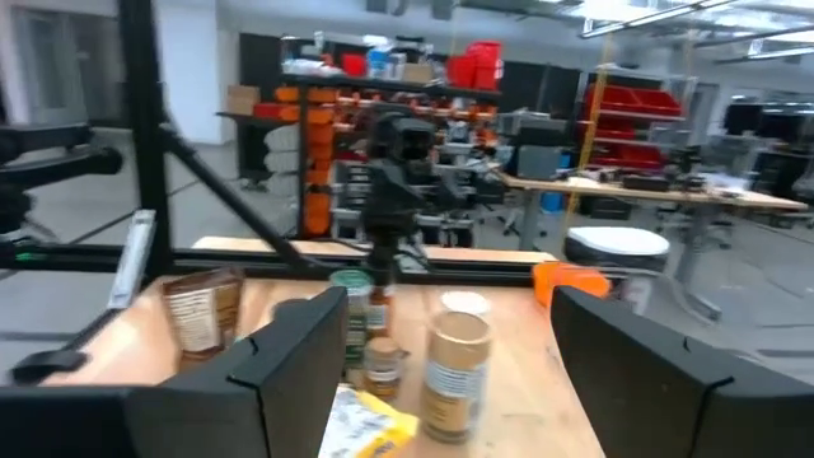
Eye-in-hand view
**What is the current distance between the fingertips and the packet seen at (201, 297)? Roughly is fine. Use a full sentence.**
From the fingertips, the distance to the packet seen at (201, 297) comes to 36 cm.

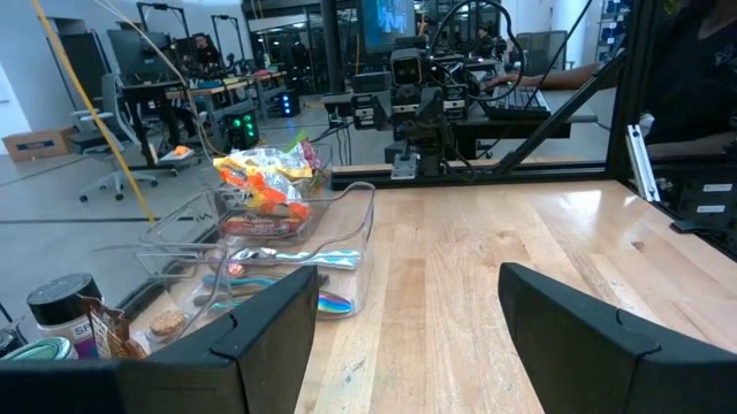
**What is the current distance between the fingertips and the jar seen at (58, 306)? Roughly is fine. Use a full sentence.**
From the fingertips, the distance to the jar seen at (58, 306) comes to 32 cm.

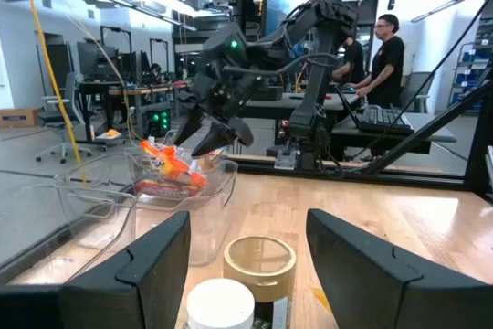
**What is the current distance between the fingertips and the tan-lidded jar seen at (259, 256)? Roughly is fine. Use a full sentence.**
From the fingertips, the distance to the tan-lidded jar seen at (259, 256) comes to 15 cm.

